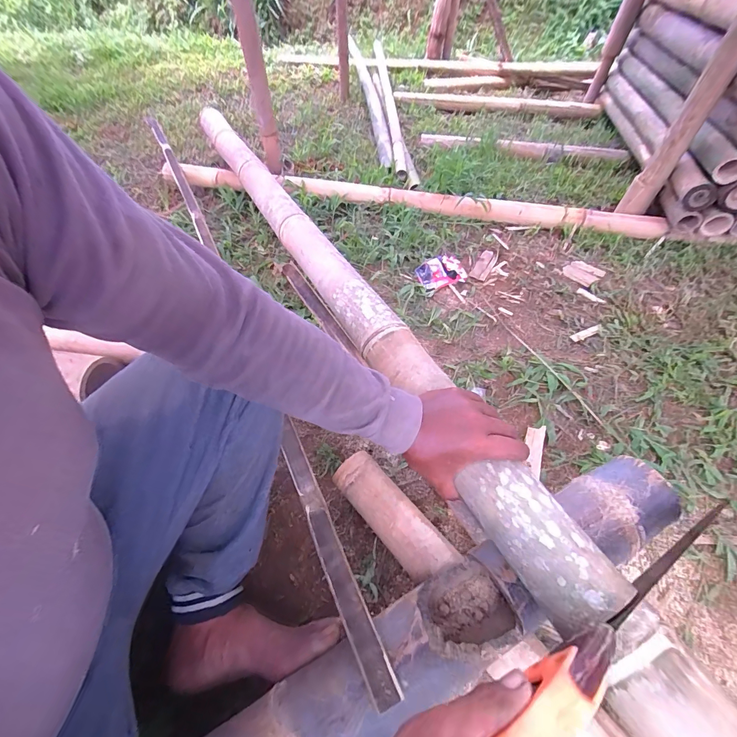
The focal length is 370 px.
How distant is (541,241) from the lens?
1.042 m

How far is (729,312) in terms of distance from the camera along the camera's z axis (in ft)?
2.898

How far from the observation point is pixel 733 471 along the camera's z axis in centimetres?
63.4

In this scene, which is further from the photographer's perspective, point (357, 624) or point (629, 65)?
point (629, 65)

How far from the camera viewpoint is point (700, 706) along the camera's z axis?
27.0cm

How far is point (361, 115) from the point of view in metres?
1.704

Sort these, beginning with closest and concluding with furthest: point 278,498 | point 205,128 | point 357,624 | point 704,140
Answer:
point 357,624 → point 278,498 → point 704,140 → point 205,128

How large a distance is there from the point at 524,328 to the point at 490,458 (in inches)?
21.26

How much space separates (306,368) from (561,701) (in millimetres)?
292

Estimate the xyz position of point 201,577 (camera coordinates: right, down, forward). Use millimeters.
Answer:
(-195, 244, 433)

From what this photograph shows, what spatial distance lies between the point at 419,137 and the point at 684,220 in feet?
3.275

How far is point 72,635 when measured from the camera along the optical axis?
0.261 meters

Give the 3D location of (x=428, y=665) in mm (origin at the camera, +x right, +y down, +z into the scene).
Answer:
(59, 292, 364)

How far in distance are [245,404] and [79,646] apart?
0.784 ft

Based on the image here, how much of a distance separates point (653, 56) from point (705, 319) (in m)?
1.396

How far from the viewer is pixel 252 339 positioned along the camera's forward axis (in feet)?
1.048

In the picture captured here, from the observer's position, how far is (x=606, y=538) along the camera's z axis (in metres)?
0.417

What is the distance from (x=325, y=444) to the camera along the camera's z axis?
2.163 ft

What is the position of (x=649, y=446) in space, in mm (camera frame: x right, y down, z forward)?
(491, 136, 647)

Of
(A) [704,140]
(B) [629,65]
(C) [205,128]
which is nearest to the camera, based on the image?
(A) [704,140]

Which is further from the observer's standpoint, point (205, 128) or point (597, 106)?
point (597, 106)

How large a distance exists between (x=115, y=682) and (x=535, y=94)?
291.8 cm

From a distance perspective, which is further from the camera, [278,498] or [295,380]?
[278,498]
